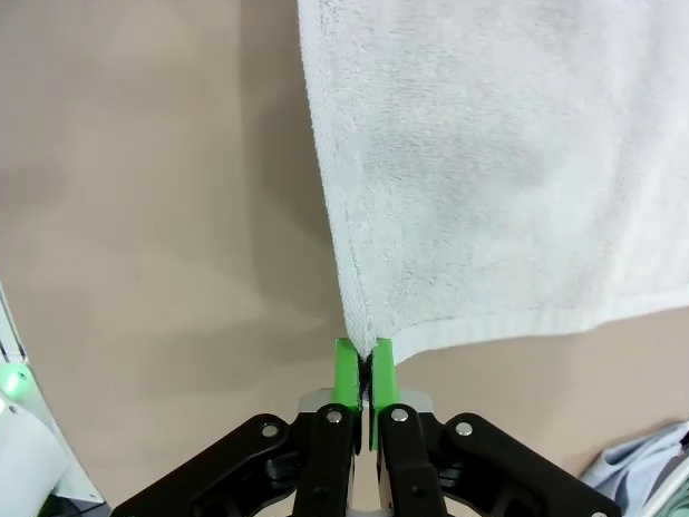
The depth of the point at <213, 37> is 12.9 cm.
From where the picture was taken, the white towel at <515, 157> is about 15.0 cm away.
The distance from the camera to the point at <249, 392> comes out to 19.6 cm.
The photo places the point at <205, 39> at a depth of 12.9 cm.
Along the camera's viewing axis, the point at <38, 87> is 12.2 cm out.
Seen from the camera, the point at <678, 234> lies at a depth of 18.1 cm.
